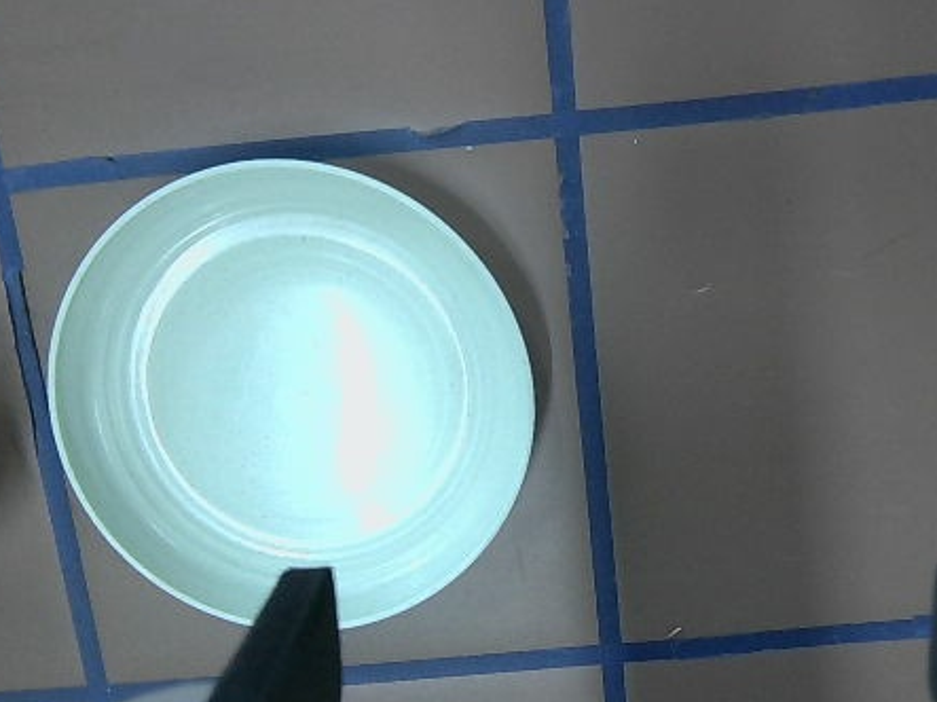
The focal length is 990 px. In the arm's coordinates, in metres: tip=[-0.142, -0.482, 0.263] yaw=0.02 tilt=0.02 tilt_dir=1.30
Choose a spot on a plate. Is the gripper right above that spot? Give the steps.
Plate: at (288, 375)
Going straight down, the gripper lands at: (600, 318)
Offset right in the image ≈ -0.132 m
Offset up in the image ≈ -0.021 m
Image right, in the arm's axes = (cos(yaw), sin(yaw)) = (cos(0.02), sin(0.02)) = (1.000, 0.020)
Image up, in the arm's axes = (-sin(yaw), cos(yaw)) = (-0.020, 1.000)
Move = offset right × image right + offset up × image up = -0.132 × (1.000, 0.020) + (-0.021) × (-0.020, 1.000) = (-0.132, -0.024) m
Target = tip + move = (-0.142, -0.482) + (-0.132, -0.024) = (-0.274, -0.506) m
Distance to move = √((-0.132)² + (-0.024)²) = 0.134 m
Lined up (within 0.02 m)? 0.134 ≥ 0.02, so no
